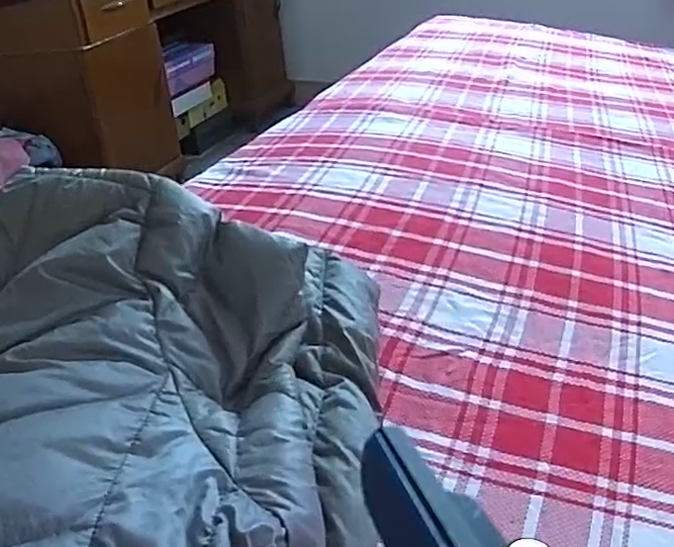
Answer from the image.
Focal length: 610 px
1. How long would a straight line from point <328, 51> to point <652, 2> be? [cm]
About 135.9 cm apart.
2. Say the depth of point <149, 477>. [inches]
The depth is 8.1 in.
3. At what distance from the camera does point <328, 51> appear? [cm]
Looks like 244.6 cm.
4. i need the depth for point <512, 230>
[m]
0.554 m or so.
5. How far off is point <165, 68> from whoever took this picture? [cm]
The camera is 180.3 cm from point <165, 68>.
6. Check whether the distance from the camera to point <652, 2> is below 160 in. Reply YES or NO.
YES
